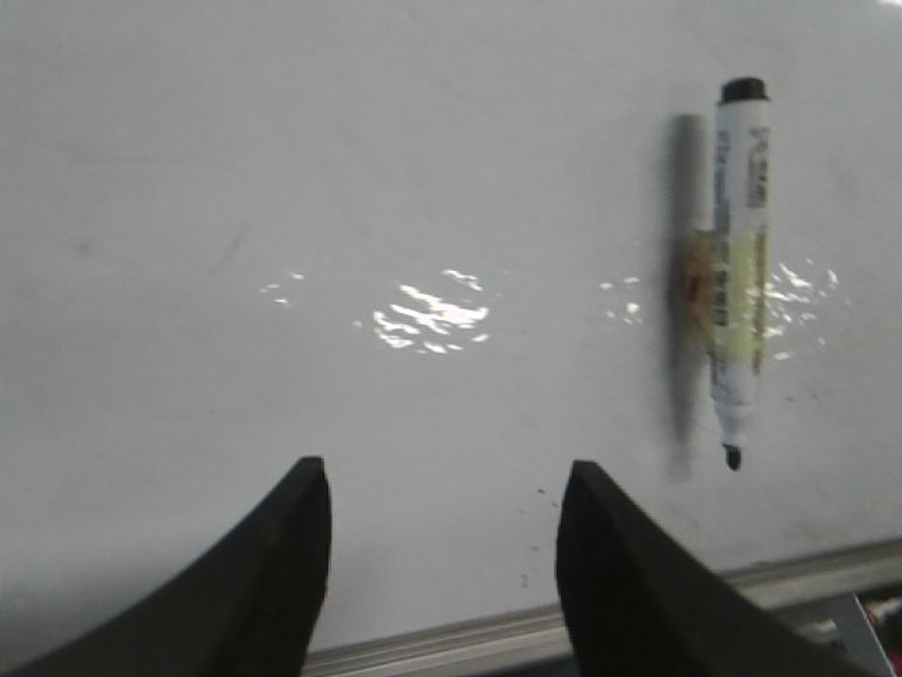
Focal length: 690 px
The marker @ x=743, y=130 lies at roughly 221 millimeters from the camera.
Depth-wise, along the approach, the whiteboard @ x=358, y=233 lies in front of the fingers by 104 millimeters.
Judging by the wrist camera, the tool tip reaches alignment with the whiteboard by moving up.
